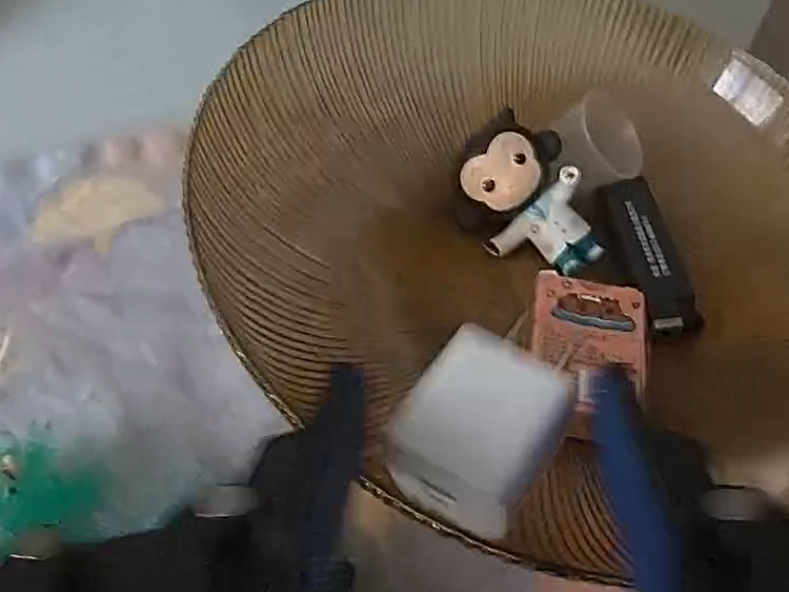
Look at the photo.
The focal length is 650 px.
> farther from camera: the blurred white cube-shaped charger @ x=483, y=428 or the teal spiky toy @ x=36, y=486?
teal spiky toy
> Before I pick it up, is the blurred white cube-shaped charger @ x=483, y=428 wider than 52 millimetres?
no
